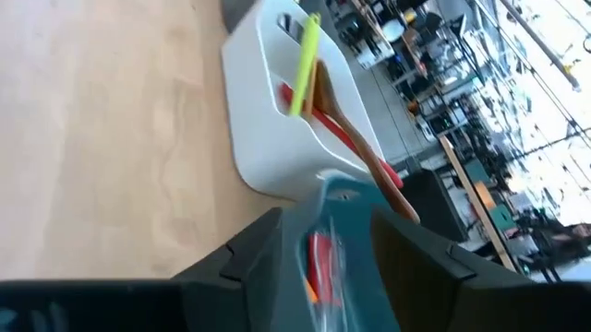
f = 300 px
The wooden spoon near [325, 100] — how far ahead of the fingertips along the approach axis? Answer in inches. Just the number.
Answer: 9.0
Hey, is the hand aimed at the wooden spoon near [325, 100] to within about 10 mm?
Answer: no
